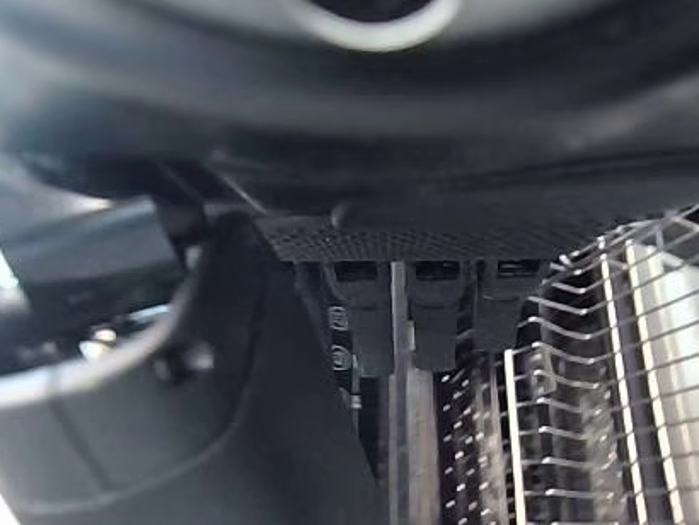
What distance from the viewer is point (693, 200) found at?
0.06 m

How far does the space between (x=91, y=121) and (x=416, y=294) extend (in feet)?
0.28

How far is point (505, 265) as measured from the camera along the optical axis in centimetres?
11.5

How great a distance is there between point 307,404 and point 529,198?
0.130 feet

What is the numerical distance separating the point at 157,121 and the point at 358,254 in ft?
0.15

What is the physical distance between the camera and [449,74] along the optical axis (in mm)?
53

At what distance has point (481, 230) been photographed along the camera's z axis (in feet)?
0.25

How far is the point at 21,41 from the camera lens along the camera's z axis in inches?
2.14

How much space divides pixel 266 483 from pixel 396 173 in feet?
0.13

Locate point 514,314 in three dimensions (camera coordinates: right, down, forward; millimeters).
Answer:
(45, 14, 134)

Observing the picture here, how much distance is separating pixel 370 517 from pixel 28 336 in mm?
53

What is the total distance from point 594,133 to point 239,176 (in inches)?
1.58

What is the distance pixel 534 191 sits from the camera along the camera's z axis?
0.06 metres

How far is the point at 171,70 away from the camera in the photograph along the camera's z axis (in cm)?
5.4

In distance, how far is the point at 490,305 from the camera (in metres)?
0.13

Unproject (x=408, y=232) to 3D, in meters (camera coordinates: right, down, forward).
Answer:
(0.010, -0.005, 0.083)

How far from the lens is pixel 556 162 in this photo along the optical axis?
59 millimetres

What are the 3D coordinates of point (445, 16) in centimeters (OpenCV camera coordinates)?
(0.9, -2.3, 5.0)
